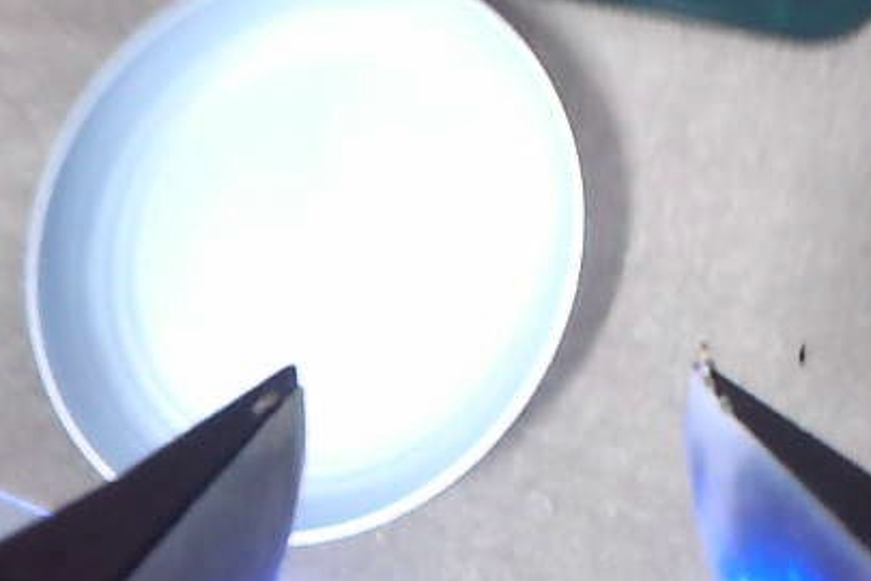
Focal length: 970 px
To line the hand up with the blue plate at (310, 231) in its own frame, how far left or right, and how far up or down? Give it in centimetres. 6.7 to the left, 6.3 down
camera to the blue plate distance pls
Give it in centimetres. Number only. 34.8
